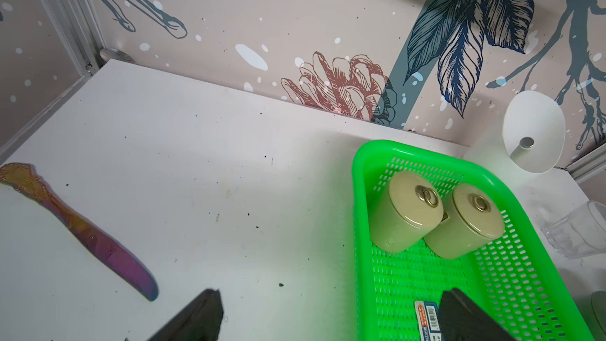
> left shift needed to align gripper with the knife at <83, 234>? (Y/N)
Y
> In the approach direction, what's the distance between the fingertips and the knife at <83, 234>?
around 5.1 in
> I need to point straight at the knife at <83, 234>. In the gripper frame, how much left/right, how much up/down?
10.4 in to the left / 3.5 in down
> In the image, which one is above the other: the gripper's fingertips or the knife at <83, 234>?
the knife at <83, 234>
